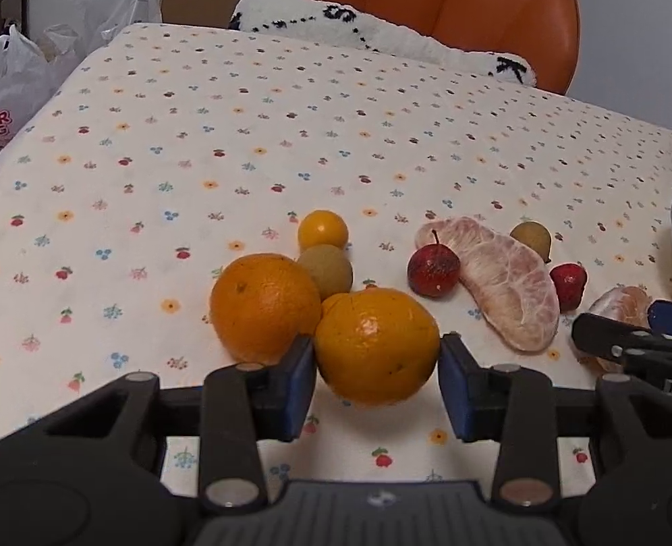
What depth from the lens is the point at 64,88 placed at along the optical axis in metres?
0.30

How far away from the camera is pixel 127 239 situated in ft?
0.73

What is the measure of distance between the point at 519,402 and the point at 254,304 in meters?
0.10

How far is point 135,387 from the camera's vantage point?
0.316 feet

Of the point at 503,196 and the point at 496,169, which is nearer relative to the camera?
the point at 503,196

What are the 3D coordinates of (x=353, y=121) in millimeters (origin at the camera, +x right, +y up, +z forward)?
(11, 107, 347)

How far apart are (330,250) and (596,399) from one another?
13.9cm

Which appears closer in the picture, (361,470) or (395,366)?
(395,366)

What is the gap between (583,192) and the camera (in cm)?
35.5

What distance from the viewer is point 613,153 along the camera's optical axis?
43.6cm

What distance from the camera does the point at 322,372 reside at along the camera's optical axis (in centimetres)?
14.7

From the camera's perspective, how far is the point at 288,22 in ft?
2.19

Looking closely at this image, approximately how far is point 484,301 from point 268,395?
15.5 cm

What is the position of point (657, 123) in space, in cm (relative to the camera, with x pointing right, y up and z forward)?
(86.9, 39.4, 111.6)

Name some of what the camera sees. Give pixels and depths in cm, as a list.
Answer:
- desk (319,127): 33.2 cm

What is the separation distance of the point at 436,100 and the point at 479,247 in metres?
0.21

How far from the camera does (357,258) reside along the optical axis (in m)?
0.25

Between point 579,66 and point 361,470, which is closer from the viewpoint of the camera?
point 361,470
